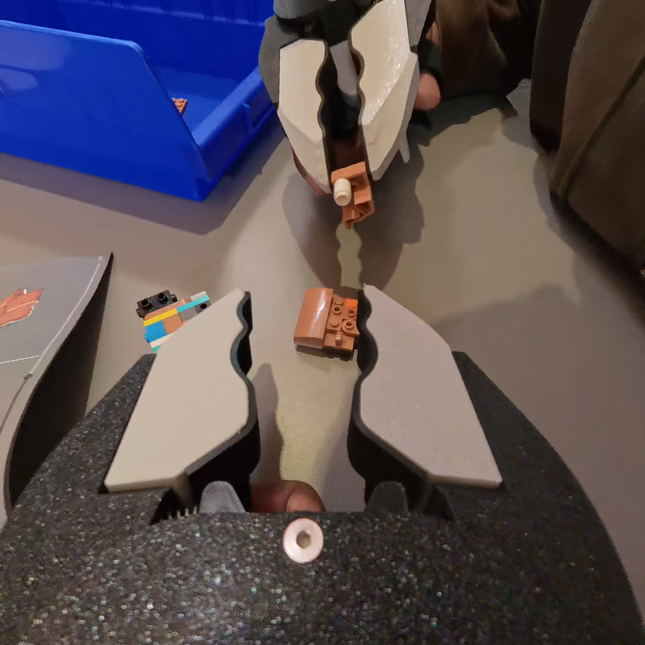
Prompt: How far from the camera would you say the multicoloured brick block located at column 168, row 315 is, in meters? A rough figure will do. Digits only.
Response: 0.15

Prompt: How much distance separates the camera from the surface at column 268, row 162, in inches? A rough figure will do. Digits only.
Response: 11

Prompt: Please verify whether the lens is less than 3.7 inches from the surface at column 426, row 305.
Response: No

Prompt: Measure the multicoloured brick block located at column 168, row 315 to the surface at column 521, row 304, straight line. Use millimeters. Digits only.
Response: 199

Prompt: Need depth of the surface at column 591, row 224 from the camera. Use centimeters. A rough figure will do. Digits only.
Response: 23

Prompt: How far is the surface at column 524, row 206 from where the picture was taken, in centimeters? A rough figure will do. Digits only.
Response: 25

